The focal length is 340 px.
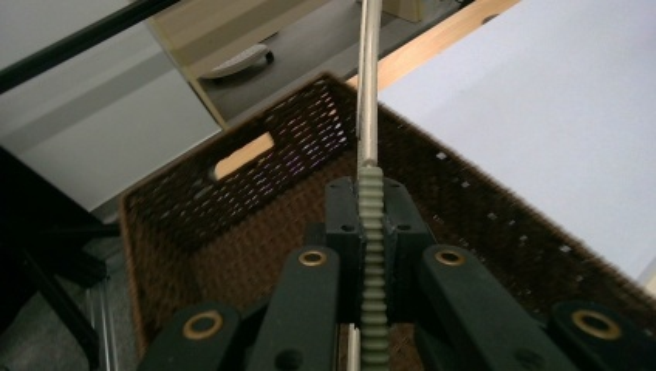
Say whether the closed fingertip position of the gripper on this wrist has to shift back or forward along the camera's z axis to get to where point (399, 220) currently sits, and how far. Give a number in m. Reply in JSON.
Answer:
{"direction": "back", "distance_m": 0.027}

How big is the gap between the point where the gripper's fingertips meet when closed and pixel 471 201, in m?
0.179

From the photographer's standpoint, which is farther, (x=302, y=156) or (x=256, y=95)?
(x=256, y=95)

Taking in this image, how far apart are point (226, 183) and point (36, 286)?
3.430 ft

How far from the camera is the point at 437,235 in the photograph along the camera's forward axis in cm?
33.2

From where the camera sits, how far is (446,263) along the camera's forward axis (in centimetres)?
7.0

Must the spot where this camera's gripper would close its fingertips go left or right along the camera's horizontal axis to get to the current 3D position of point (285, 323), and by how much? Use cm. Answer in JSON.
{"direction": "left", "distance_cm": 1.7}

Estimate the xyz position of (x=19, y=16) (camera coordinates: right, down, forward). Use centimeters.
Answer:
(-87.7, -48.0, 95.0)

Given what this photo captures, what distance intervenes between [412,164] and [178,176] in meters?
0.239

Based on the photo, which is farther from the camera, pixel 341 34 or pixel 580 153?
pixel 341 34

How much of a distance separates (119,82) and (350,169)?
1115mm

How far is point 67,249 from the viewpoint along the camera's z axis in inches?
44.74

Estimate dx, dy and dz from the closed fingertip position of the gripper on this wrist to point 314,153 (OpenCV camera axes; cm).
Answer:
(-2.7, -4.8, 31.6)

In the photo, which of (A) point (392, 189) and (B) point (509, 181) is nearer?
(A) point (392, 189)

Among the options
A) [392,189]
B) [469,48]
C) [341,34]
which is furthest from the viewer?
[341,34]

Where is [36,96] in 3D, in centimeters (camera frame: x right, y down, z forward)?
(-92.9, -28.2, 105.8)

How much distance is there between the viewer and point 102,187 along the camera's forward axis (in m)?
1.322

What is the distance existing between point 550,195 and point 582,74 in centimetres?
20.0

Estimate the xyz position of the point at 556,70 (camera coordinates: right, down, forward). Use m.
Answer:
(0.302, -0.153, 0.442)

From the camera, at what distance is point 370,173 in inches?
3.78

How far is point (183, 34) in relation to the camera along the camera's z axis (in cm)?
124.5

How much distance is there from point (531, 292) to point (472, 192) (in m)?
0.097

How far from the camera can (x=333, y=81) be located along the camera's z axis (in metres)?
0.364

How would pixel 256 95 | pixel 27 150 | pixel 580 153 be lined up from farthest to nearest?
pixel 256 95 > pixel 27 150 > pixel 580 153

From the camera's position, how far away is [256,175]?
0.402 metres

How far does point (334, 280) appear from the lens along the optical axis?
66mm

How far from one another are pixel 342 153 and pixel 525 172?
0.703 feet
